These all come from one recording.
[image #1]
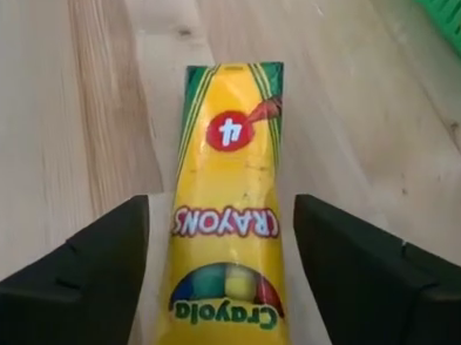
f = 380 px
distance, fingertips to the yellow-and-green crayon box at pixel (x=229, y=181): 8 millimeters
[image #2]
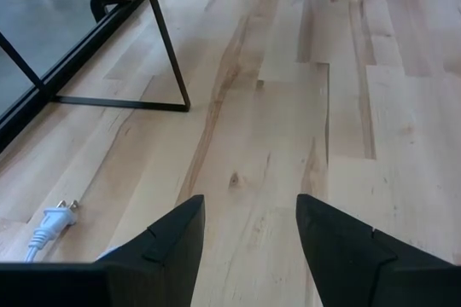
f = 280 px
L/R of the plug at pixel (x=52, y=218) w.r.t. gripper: left
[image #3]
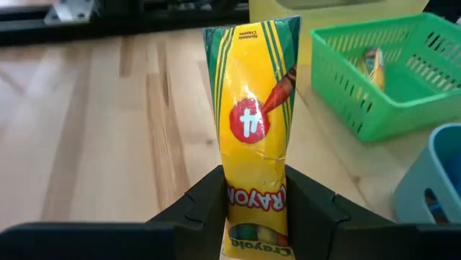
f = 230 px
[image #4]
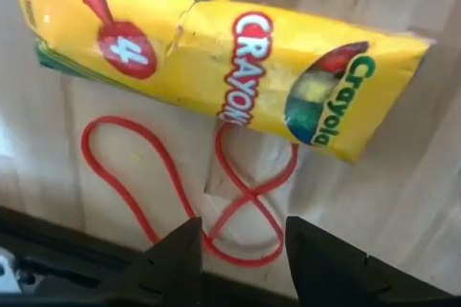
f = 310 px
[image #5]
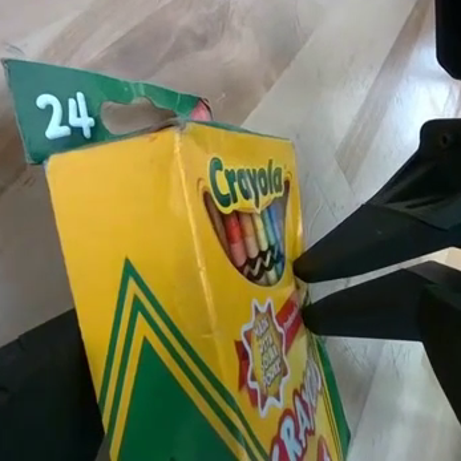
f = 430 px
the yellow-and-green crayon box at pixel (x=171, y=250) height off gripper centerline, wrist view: up 29 millimeters
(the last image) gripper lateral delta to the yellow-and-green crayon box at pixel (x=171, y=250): left 21 millimeters
